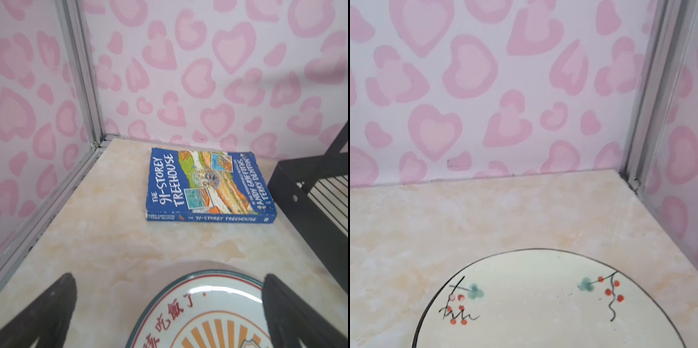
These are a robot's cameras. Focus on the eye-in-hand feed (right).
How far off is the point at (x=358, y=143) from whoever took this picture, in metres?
0.454 metres.
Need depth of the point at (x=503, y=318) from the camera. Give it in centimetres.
28.1 centimetres.
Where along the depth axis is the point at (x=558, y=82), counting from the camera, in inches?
19.0 inches.
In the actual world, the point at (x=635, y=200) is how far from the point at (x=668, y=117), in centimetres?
12.4 centimetres.
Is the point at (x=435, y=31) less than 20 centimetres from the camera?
Nope.
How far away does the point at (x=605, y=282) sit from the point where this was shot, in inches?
12.2 inches.
